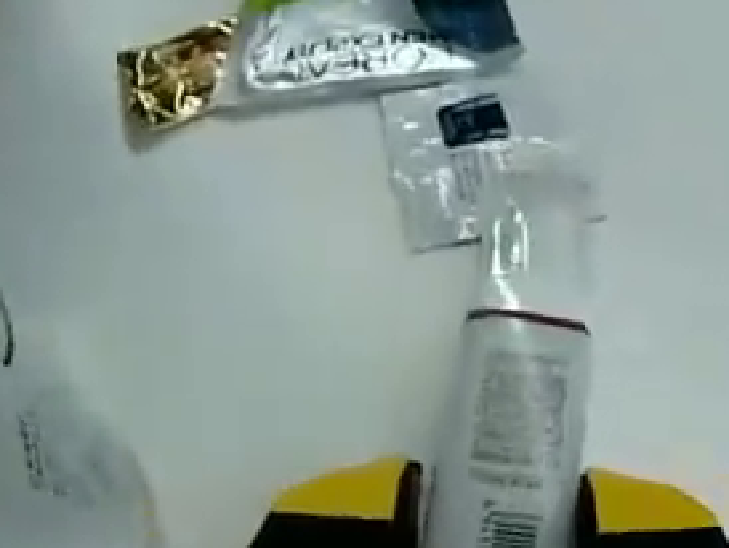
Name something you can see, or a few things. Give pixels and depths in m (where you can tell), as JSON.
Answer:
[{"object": "green packet", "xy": [365, 6], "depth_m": 0.214}, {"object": "gold sachet", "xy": [171, 73], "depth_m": 0.214}, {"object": "clear sachet", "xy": [458, 139]}, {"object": "small clear bottle", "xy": [498, 440]}]

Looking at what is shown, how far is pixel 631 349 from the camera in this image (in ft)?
0.44

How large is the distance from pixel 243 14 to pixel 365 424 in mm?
184

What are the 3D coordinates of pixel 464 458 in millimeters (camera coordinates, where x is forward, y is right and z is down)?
(99, 17, 34)

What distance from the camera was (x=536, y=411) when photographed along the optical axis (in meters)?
0.10

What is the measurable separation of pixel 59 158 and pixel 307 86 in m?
0.11

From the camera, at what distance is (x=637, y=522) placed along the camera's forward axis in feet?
0.26

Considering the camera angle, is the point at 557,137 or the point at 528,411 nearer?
the point at 528,411

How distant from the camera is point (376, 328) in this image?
0.15 metres

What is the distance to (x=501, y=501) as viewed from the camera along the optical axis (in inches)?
3.68

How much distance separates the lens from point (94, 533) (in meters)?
0.13

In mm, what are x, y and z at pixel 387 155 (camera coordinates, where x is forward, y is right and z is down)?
(178, 7, -38)

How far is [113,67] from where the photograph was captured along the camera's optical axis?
23.4 cm

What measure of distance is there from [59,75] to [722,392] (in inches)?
11.96

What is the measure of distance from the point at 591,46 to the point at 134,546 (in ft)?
0.76

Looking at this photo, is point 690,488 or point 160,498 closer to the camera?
point 690,488

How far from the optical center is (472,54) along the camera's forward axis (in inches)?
7.47

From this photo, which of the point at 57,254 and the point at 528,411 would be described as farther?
the point at 57,254
